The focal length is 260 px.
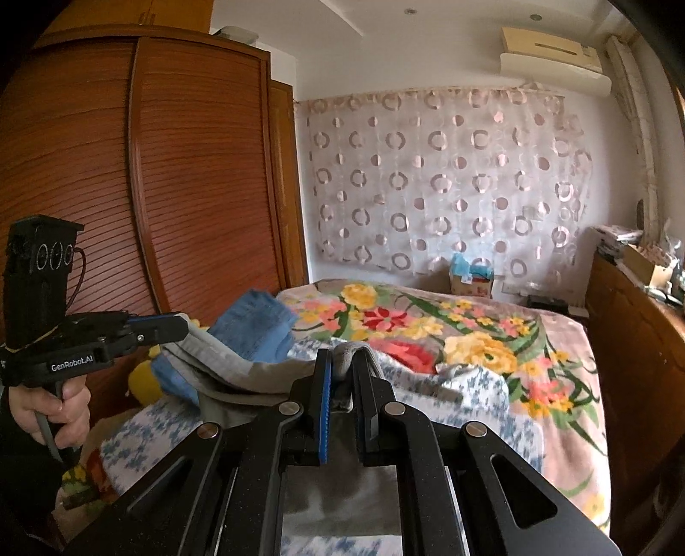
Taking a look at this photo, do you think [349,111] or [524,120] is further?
[349,111]

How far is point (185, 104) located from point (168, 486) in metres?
1.093

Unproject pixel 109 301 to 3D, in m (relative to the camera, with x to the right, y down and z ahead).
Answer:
(-0.714, -0.002, 0.646)

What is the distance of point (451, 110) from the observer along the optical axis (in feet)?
4.573

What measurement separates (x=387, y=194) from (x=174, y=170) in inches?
59.43

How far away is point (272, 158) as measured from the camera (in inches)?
43.62

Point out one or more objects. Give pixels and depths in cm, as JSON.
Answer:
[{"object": "pants", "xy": [257, 372], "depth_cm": 15.0}, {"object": "wooden wardrobe", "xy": [150, 193], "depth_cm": 68.7}, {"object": "bed", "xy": [557, 385], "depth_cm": 67.0}]

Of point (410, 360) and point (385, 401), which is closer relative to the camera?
point (385, 401)

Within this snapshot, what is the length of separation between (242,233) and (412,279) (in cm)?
140.2

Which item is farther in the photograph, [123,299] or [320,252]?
[320,252]

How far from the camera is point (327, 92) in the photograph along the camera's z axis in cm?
175.8

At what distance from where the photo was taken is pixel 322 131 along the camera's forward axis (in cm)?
189.4

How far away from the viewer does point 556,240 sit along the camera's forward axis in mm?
1381

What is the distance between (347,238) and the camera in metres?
2.188

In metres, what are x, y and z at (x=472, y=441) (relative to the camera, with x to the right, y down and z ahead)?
(0.038, 0.039, 0.063)

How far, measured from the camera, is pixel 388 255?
2075 millimetres

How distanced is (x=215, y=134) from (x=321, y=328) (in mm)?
880

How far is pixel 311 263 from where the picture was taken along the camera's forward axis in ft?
8.089
